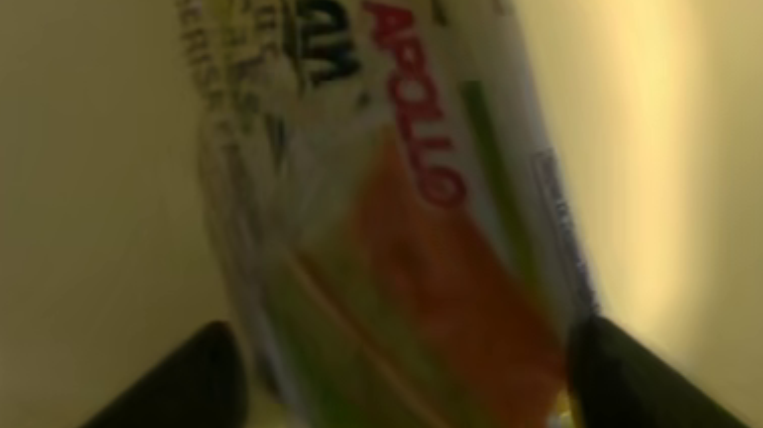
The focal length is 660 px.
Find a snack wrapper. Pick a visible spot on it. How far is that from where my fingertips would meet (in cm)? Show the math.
Where the fingertips would meet: at (393, 354), depth ≈ 9.5 cm
Snack wrapper: at (392, 231), depth ≈ 9.1 cm
Forward = object depth − fingertip depth = 9.1 − 9.5 = -0.4 cm
Right of the fingertips ≈ 0.0 cm
Down from the fingertips ≈ -1.9 cm
Distance = √(forward² + right² + down²) = √((-0.4)² + 0.0² + (-1.9)²) = 1.9 cm
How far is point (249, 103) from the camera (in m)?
0.09
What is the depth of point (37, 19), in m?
0.10
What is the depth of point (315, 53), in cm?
9.0
